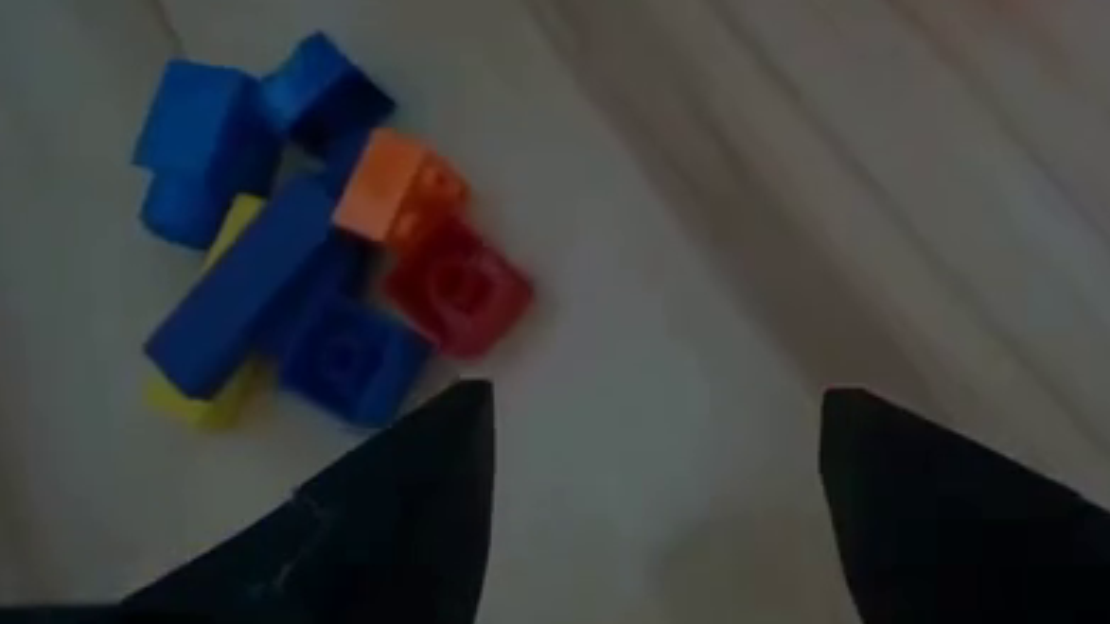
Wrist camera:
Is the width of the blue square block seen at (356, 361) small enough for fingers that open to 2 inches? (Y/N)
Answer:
Y
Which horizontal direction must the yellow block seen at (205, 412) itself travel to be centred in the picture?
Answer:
Right
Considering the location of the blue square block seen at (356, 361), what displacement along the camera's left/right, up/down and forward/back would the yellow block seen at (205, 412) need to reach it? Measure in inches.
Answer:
2.1 inches right, 0.7 inches up, 0.8 inches back
